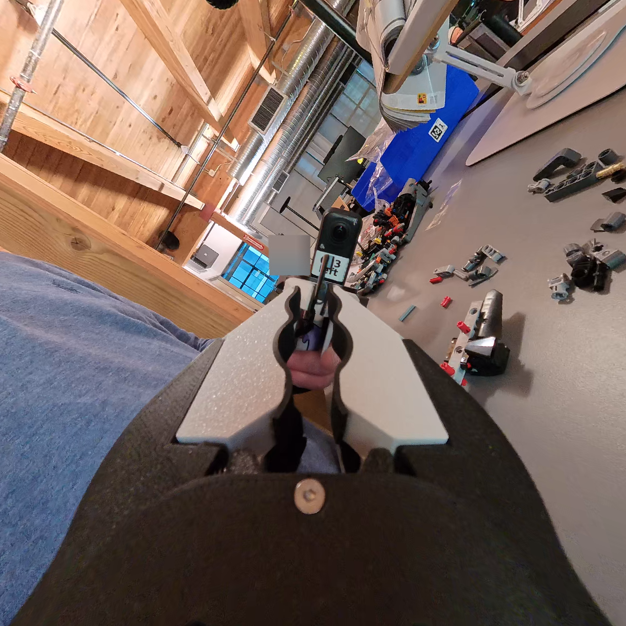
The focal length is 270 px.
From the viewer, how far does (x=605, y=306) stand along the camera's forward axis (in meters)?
0.135

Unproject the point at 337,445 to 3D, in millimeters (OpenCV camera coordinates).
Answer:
(26, 138, 275)

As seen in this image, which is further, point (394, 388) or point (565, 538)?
point (565, 538)

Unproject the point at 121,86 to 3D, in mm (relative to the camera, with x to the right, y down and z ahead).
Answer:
(-1901, -2248, 2639)

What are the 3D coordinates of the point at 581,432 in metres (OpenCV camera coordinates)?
(0.117, 0.052, 0.115)

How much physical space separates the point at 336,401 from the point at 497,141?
0.443m

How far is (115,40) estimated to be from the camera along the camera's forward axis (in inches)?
92.07

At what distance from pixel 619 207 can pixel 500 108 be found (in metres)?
0.382

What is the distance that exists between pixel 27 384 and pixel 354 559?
23.8 cm

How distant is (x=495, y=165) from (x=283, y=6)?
5.638 meters

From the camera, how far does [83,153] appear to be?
2.235 meters

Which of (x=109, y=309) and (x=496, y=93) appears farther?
(x=496, y=93)

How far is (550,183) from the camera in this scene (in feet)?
0.722

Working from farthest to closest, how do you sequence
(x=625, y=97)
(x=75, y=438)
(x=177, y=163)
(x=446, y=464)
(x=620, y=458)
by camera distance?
(x=177, y=163)
(x=625, y=97)
(x=75, y=438)
(x=620, y=458)
(x=446, y=464)

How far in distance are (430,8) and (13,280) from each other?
49.8cm

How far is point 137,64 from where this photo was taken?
8.703ft

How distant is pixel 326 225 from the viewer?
0.293 m

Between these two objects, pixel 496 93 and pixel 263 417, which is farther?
pixel 496 93

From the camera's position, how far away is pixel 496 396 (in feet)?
0.516

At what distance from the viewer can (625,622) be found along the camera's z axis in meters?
0.081

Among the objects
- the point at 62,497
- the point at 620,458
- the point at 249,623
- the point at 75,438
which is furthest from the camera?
the point at 75,438

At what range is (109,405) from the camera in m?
0.192

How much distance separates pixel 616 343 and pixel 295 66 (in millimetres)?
5627
